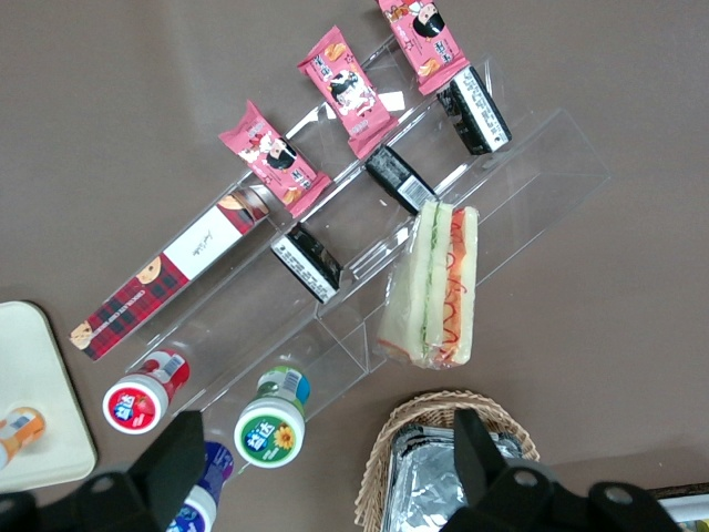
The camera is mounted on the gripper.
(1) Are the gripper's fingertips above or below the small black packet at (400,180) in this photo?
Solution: Below
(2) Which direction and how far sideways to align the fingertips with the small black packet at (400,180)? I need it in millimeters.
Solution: Right: 45 mm
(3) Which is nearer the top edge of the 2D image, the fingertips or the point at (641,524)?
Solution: The fingertips
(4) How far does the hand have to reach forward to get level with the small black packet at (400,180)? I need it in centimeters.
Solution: About 24.6 cm
